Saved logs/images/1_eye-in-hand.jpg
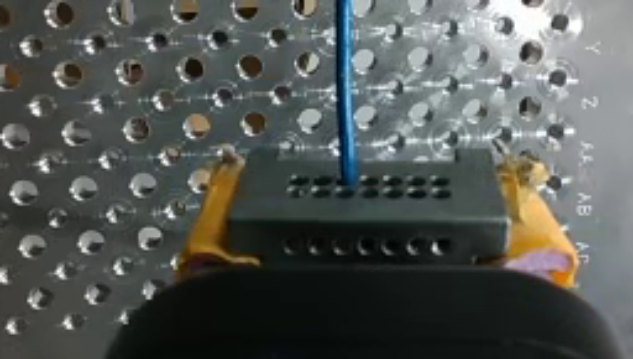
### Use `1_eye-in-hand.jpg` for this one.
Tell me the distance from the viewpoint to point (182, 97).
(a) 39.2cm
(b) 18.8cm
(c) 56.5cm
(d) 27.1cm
d

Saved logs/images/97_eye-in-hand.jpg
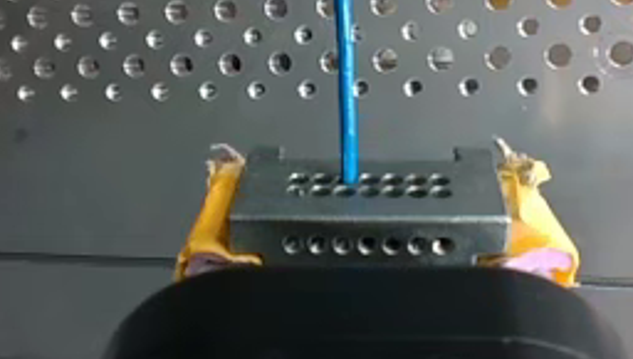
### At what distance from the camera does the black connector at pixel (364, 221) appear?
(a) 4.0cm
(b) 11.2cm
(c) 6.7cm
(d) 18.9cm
b

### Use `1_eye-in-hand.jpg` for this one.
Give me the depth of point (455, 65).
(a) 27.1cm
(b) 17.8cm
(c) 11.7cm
a

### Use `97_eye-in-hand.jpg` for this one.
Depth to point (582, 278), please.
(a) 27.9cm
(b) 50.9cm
a

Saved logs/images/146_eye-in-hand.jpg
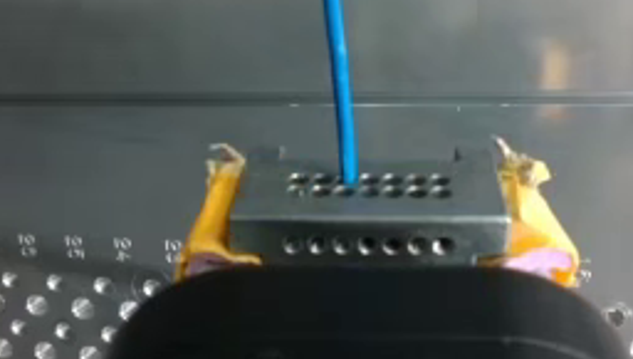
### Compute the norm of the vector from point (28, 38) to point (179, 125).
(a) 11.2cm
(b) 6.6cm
b

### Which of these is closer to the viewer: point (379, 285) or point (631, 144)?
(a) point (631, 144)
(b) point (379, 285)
b

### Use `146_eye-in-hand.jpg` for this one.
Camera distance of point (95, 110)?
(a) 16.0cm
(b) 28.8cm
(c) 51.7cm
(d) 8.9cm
b

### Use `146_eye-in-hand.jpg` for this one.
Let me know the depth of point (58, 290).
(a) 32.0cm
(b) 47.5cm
a

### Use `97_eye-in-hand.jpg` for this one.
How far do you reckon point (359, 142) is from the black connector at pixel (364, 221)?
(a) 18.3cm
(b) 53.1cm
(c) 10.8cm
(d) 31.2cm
a

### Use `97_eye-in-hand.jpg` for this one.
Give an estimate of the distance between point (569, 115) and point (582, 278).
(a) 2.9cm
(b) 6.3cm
b

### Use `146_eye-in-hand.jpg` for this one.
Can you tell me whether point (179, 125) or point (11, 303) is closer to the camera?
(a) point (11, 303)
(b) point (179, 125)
b

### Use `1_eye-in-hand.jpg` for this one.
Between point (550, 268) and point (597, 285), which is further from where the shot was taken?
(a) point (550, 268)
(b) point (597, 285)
b

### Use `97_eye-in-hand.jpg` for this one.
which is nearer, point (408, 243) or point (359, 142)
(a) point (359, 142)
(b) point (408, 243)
b

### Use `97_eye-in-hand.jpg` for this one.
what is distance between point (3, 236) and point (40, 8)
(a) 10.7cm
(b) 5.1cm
a

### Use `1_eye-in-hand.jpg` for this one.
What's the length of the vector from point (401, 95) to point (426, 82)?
1.0cm

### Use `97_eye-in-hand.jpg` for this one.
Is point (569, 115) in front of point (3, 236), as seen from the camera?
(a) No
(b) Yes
b

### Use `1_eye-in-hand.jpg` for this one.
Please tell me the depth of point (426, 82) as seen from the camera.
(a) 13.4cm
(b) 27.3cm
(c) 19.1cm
b

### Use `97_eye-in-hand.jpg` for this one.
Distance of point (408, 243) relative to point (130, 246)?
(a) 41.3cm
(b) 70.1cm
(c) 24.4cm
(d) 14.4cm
c

